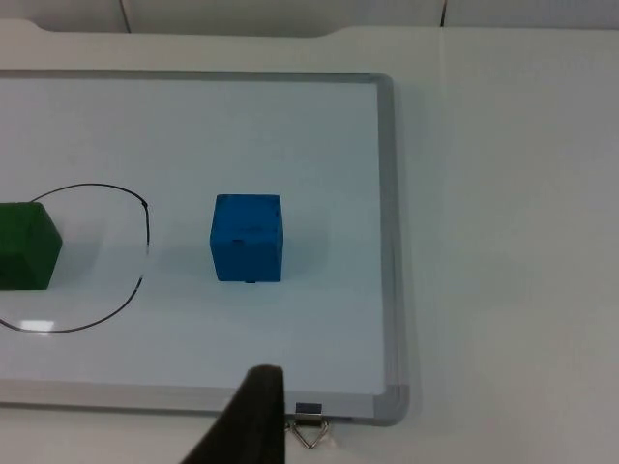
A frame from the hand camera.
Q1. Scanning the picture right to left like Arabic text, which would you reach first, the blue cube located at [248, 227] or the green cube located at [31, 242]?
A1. the blue cube

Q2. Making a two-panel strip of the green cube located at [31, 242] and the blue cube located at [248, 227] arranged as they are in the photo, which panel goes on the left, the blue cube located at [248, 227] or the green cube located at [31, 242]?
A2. the green cube

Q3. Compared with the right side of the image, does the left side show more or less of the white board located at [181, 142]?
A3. more

